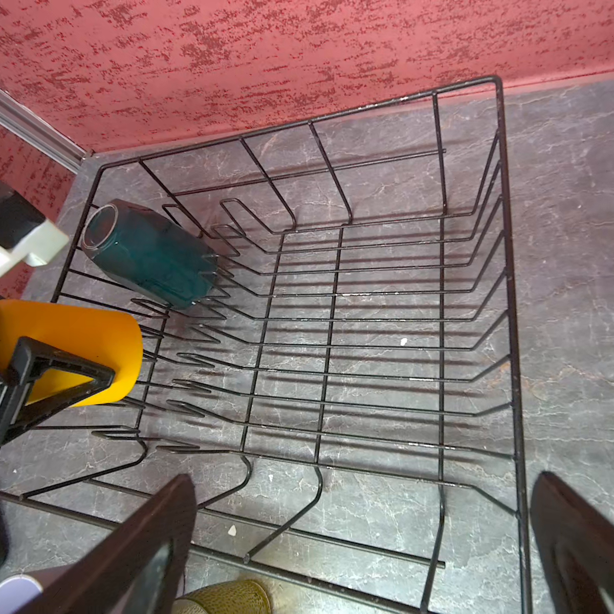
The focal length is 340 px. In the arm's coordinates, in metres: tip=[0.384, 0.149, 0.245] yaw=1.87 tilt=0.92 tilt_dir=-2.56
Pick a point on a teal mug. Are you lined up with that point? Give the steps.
Teal mug: pixel (149, 260)
Where the gripper would land if lowered straight down: (450, 473)
Error right in the picture: about -0.259 m
Error up in the picture: about 0.173 m
Picture right, in the arm's axes = (cos(yaw), sin(yaw)) = (cos(1.87), sin(1.87)) = (-0.295, 0.956)
Picture up, in the arm's axes = (-sin(yaw), cos(yaw)) = (-0.956, -0.295)
Move = error right * picture right + error up * picture up = -0.259 * (-0.295, 0.956) + 0.173 * (-0.956, -0.295) = (-0.089, -0.299) m
Goal = tip + move = (0.384, 0.149) + (-0.089, -0.299) = (0.295, -0.150) m
Length of the move = sqrt((-0.089)^2 + (-0.299)^2) = 0.312 m
Lined up (within 0.02 m)? 0.312 >= 0.02, so no
